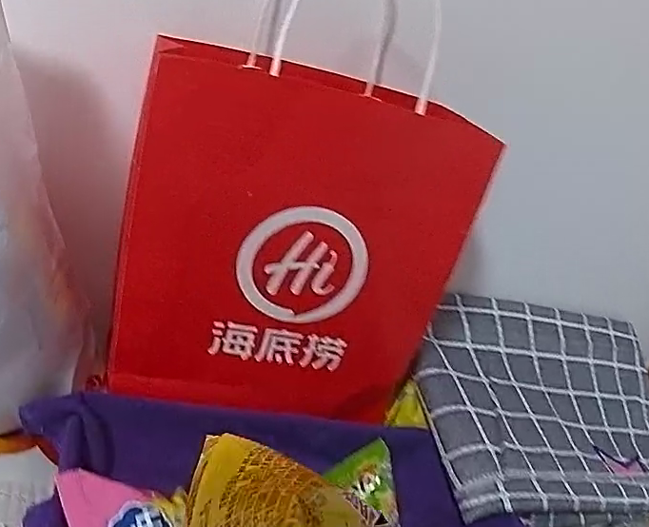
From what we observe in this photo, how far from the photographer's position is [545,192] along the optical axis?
53.7 cm

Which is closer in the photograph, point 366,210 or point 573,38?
point 366,210

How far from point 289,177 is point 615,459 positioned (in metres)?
0.420

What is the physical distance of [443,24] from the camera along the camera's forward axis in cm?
42.9

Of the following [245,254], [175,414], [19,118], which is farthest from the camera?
[175,414]

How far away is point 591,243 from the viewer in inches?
22.93

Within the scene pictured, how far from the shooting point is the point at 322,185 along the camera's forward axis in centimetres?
35.1

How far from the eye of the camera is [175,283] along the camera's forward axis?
1.180 feet

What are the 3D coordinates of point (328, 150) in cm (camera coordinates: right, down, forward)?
(0.4, -6.7, 34.2)

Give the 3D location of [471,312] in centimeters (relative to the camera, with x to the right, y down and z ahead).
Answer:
(14.2, 4.2, 55.7)

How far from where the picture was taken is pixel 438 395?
0.461 m

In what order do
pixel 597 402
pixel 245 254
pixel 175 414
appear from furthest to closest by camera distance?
pixel 597 402, pixel 175 414, pixel 245 254

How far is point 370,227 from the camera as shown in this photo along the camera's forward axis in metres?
0.374

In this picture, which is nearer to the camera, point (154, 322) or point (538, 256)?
point (154, 322)

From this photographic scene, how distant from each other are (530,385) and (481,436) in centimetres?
12.8

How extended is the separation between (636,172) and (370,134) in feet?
1.173

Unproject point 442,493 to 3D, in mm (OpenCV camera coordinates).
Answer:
(96, 174, 427)

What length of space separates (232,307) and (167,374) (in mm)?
70

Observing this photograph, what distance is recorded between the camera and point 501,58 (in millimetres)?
455

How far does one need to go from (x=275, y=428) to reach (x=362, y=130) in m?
0.220

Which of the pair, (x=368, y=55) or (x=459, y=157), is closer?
(x=459, y=157)

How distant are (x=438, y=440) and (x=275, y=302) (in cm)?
17.3

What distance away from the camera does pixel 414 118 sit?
0.349 metres
